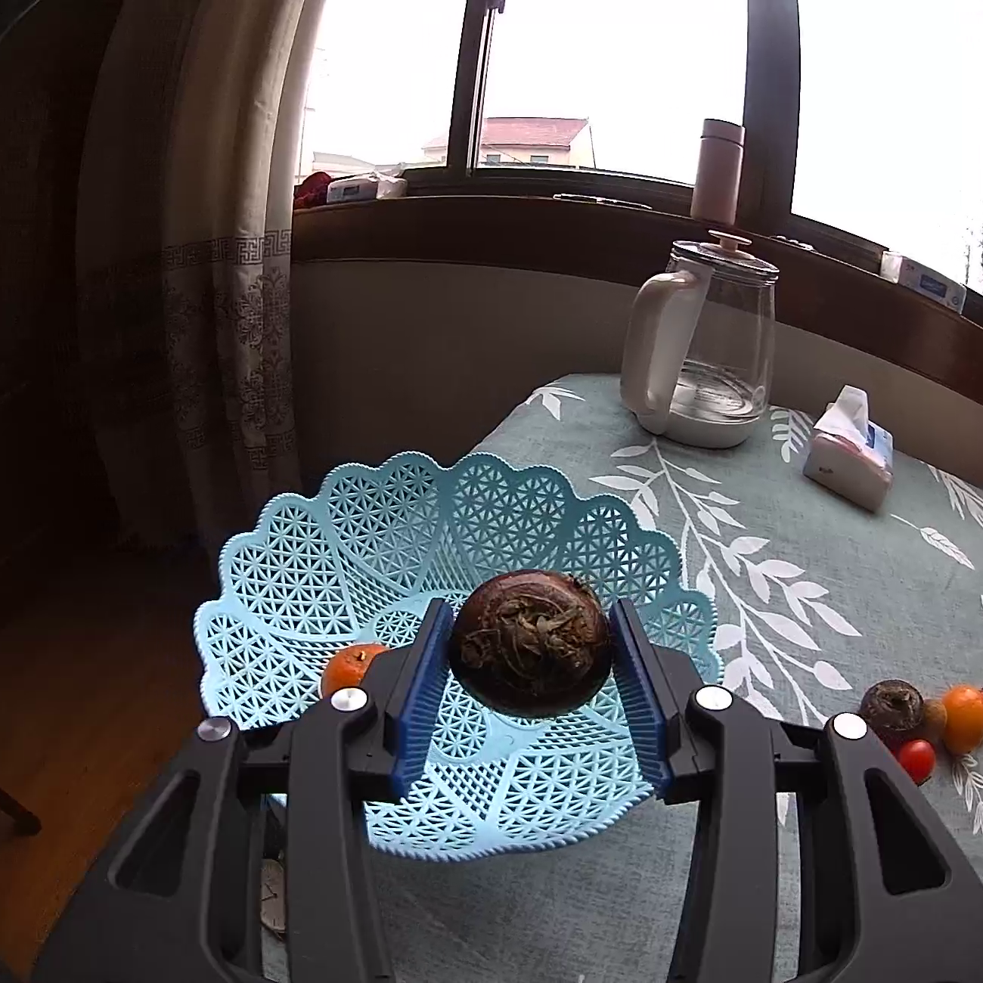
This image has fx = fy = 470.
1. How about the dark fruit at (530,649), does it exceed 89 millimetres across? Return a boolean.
false
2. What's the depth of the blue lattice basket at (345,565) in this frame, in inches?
9.1
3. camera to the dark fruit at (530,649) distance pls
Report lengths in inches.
4.0
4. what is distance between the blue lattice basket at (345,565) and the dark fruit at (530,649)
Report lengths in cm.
16.1
